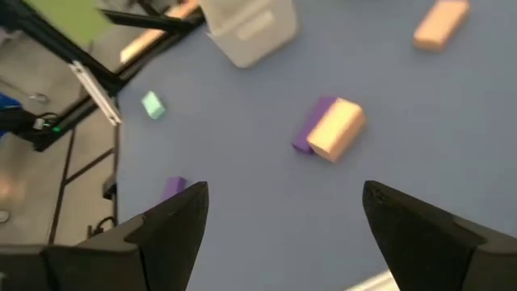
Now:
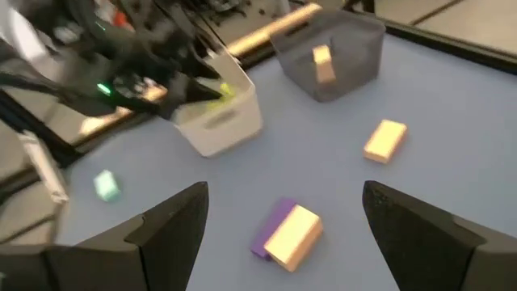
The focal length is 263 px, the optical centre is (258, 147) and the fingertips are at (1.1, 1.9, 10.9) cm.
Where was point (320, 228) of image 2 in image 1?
[362, 121]
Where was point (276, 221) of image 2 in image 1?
[317, 117]
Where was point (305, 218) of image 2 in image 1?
[347, 110]
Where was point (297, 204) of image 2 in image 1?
[338, 98]
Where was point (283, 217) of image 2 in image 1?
[323, 112]
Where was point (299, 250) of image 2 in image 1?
[341, 140]
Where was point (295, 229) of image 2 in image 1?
[336, 121]
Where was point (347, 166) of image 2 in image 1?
[395, 58]
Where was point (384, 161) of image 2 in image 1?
[437, 47]
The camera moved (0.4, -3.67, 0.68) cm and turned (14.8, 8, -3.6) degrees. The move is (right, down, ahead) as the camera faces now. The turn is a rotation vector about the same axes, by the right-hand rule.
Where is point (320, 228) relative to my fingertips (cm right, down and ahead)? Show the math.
In image 1: (362, 121)
Lens distortion: small
Without the rotation = (362, 121) rotated by (-14.8, -8, 3.6) degrees = (321, 194)
Shift in y = 194 − 228 = -34 px
Pixels from centre = 194 − 147 = 47 px
Depth = (focal length × move down − pixels from centre × move ahead) / shift = (263 × (-3.67) − 47 × 0.68) / (-34) = (-965.21 − 31.96) / (-34) = -997.17 / (-34) = 29.3 cm
Right of the camera = (x − centre x) × depth / focal length = (320 − 258) × 29.3 / 263 = 6.9 cm
Down from the camera = (y − centre y) × depth / focal length = (228 − 147) × 29.3 / 263 = 9.0 cm
From the fingertips = (right, down, depth) − fingertips = (6.9, 9.0, 29.3) − (1.1, 1.9, 10.9) = (5.8, 7.1, 18.4) cm
Between the fingers? no
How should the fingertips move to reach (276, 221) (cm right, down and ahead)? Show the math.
In image 1: (317, 117)
Lens distortion: small
Without the rotation = (317, 117) rotated by (-14.8, -8, 3.6) degrees = (279, 188)
Shift in y = 188 − 221 = -33 px
Pixels from centre = 188 − 147 = 41 px
Depth = (focal length × move down − pixels from centre × move ahead) / shift = (263 × (-3.67) − 41 × 0.68) / (-33) = (-965.21 − 27.88) / (-33) = -993.09 / (-33) = 30.1 cm
Right of the camera = (x − centre x) × depth / focal length = (276 − 258) × 30.1 / 263 = 2.1 cm
Down from the camera = (y − centre y) × depth / focal length = (221 − 147) × 30.1 / 263 = 8.5 cm
From the fingertips = (right, down, depth) − fingertips = (2.1, 8.5, 30.1) − (1.1, 1.9, 10.9) = (1.0, 6.6, 19.2) cm
Between the fingers? no
